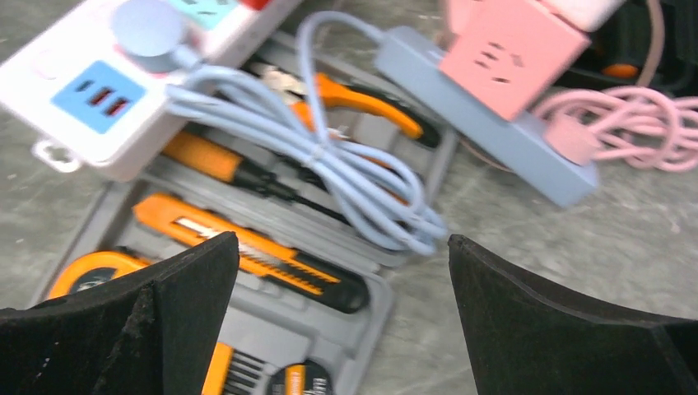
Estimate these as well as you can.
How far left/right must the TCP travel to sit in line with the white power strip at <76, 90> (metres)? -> left 0.141
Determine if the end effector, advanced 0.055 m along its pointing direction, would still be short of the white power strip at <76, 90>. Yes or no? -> yes
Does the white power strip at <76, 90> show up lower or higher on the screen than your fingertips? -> higher
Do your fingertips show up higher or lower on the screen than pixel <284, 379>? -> higher
